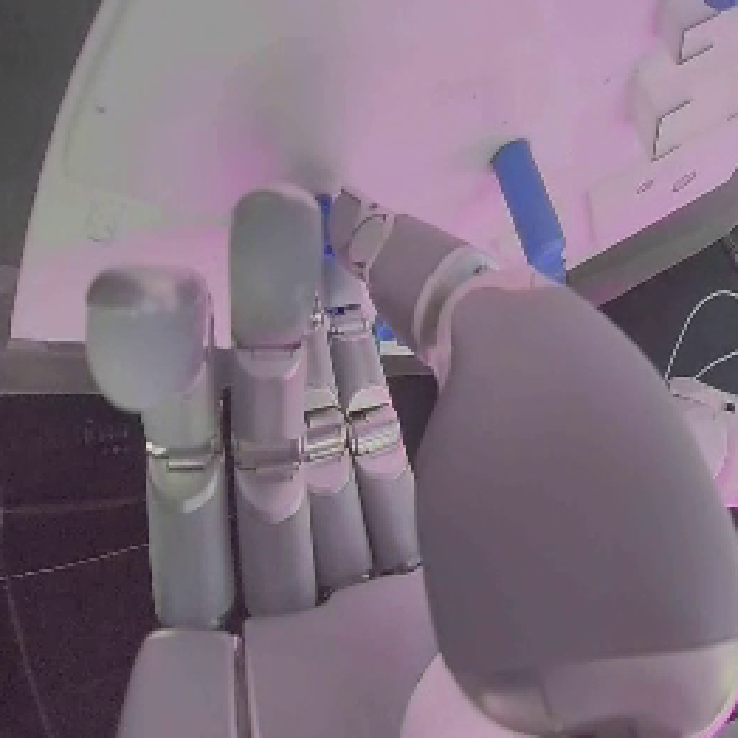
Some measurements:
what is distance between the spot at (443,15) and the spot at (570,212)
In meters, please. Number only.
0.176
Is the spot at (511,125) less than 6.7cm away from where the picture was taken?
No.
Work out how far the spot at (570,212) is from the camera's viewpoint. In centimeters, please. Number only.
21.9
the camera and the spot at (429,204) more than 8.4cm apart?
Yes.
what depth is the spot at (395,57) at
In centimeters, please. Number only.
9.4
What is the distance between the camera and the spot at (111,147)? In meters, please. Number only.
0.087
